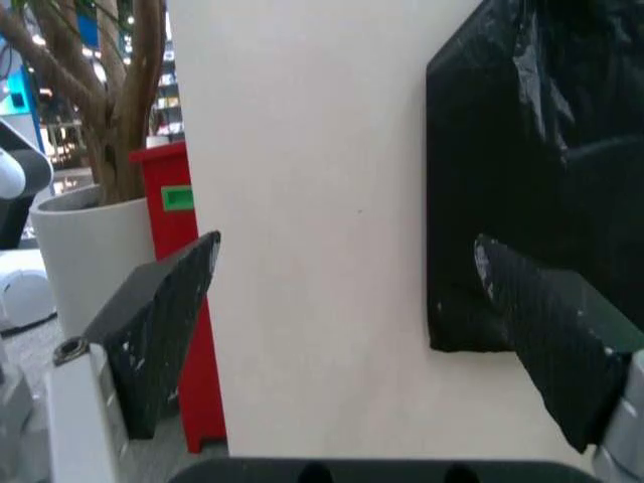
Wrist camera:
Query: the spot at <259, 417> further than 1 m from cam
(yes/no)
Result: no
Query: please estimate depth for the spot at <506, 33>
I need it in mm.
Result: around 434 mm
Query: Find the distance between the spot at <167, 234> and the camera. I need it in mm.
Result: around 709 mm
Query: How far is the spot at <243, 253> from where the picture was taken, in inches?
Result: around 22.2 in
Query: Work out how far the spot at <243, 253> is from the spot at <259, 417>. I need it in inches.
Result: around 9.9 in
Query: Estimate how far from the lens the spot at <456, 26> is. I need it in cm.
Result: around 47.3 cm
